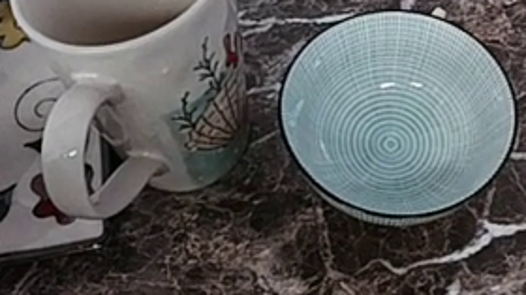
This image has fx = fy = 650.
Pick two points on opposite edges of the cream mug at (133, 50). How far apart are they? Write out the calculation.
Physical span ≈ 7.6 cm
Edge pixels: (53, 66), (238, 31)
Apparent span = sqrt((238 - 53)^2 + (66 - 31)^2) = 188 px
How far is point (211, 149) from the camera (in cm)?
31.2
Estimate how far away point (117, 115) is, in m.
0.269
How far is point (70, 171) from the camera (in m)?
0.232
